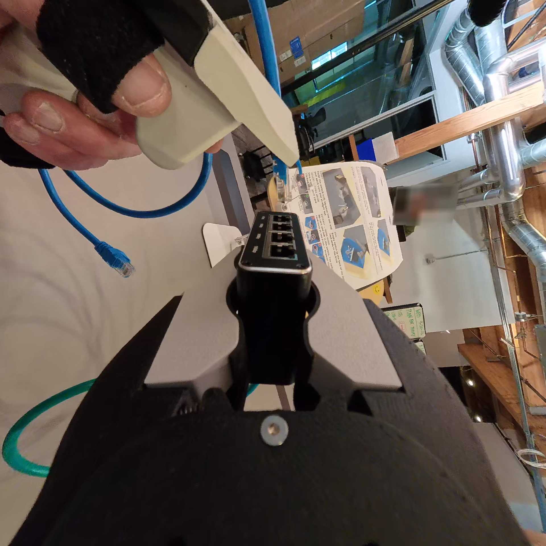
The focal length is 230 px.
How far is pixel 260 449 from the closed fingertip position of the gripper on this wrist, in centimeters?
11.7

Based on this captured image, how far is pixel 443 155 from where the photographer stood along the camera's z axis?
343.4 cm

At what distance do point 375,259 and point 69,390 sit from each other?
22.12 inches

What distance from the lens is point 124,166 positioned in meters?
0.34

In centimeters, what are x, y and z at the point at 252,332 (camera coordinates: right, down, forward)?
(-0.8, 2.4, 9.3)

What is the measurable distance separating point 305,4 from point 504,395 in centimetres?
733.1

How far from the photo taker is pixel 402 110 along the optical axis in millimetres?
3413

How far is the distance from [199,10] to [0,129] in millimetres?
120

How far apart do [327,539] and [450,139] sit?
3.15 metres

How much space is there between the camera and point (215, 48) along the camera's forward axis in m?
0.07

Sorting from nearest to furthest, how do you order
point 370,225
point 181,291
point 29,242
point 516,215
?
1. point 29,242
2. point 181,291
3. point 370,225
4. point 516,215

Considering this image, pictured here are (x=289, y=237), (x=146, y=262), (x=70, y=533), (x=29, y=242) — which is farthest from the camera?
(x=146, y=262)

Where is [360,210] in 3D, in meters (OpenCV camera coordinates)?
(0.202, -0.144, 0.528)

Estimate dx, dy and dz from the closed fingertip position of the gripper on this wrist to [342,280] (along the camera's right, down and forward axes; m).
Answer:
(0.031, 0.018, -0.050)

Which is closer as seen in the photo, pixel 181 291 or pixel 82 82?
pixel 82 82

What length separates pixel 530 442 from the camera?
3.77 m

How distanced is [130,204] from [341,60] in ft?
6.08

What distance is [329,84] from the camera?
3.90 metres

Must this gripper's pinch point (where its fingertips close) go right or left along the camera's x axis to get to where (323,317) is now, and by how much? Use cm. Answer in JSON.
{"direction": "right", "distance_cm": 1.8}

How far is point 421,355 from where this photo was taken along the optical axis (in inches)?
2.78

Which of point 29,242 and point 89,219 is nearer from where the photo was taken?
point 29,242

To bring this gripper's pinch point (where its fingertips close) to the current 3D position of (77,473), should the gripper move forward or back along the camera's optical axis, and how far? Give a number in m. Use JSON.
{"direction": "back", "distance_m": 0.106}

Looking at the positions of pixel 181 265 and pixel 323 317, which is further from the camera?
pixel 181 265

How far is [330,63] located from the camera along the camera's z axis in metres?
1.52

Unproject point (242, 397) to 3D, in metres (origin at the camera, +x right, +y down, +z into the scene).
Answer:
(-0.012, 0.050, 0.091)

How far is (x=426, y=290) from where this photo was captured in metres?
4.24

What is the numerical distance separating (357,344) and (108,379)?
7.3 centimetres
